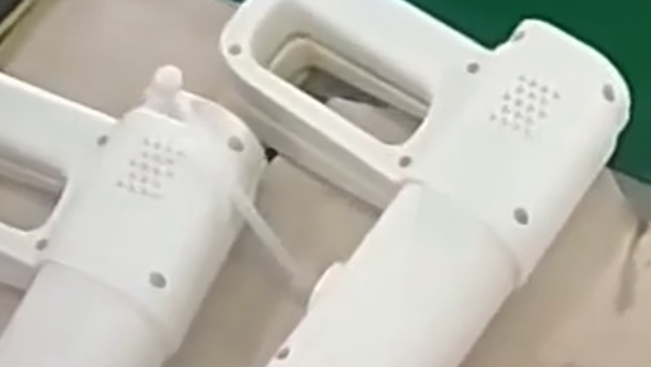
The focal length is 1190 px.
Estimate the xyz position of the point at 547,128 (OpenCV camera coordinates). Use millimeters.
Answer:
(96, -24, 513)

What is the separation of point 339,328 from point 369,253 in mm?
41

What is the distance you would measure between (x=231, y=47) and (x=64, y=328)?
15.9cm

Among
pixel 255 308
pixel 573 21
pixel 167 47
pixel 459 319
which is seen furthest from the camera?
pixel 573 21

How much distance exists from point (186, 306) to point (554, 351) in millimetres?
162

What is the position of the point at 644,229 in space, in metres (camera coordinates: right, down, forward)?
(0.148, 0.021, 0.546)

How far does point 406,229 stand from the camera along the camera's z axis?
1.660 feet

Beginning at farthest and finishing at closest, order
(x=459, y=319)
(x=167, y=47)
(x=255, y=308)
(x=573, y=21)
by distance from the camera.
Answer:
(x=573, y=21), (x=167, y=47), (x=255, y=308), (x=459, y=319)

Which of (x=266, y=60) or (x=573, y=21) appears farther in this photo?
(x=573, y=21)

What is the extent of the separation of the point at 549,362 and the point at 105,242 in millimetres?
199

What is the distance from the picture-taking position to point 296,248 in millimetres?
567

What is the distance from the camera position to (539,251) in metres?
0.520

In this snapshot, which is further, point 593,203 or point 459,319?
point 593,203

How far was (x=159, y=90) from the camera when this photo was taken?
53.2 centimetres

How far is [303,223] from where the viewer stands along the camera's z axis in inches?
22.92

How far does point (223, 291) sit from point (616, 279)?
181mm

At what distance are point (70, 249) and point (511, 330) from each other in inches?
7.72

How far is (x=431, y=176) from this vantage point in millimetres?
516

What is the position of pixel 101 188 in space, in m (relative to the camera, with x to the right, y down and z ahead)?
(-0.097, 0.002, 0.527)

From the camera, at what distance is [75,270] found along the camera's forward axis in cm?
50.2

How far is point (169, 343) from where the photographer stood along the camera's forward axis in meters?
0.515

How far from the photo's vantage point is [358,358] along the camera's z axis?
0.469 meters

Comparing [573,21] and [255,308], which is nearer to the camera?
[255,308]
